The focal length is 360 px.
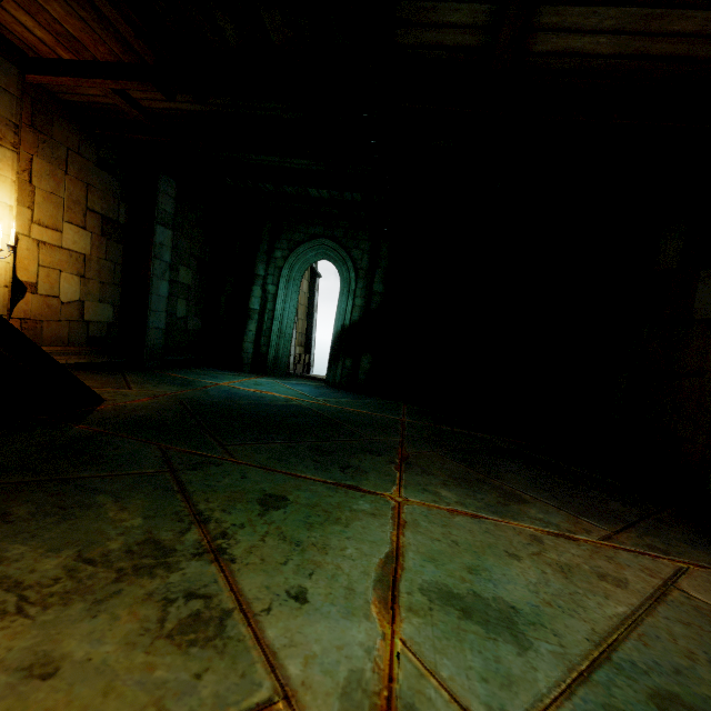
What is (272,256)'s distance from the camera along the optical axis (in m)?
10.9

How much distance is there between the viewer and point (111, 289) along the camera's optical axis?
26.5 feet

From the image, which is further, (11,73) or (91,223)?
(91,223)

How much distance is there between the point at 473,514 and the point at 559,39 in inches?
200

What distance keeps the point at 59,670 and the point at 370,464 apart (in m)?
3.32

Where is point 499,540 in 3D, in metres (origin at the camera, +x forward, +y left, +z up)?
(3.08, -1.25, -1.60)

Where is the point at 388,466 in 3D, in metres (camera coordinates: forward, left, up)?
(4.52, -0.42, -1.41)

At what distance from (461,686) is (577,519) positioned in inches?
113

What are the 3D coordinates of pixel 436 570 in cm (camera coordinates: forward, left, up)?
(251, -57, -152)

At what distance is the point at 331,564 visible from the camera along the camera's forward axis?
93.4 inches

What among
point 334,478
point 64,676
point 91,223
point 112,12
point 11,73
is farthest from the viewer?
point 91,223

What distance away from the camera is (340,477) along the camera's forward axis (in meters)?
3.91

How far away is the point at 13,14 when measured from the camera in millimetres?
4762

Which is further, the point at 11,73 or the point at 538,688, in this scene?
the point at 11,73

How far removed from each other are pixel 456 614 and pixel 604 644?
34.1 inches

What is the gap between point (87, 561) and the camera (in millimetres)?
2043

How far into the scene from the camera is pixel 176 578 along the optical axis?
6.65ft

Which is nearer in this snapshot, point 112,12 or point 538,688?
point 538,688

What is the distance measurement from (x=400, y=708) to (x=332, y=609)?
581 mm

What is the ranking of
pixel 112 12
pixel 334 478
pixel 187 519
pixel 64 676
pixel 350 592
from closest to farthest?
1. pixel 64 676
2. pixel 350 592
3. pixel 187 519
4. pixel 334 478
5. pixel 112 12

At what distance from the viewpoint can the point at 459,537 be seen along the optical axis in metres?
3.02

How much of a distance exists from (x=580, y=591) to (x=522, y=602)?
570mm

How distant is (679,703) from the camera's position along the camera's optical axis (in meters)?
1.75
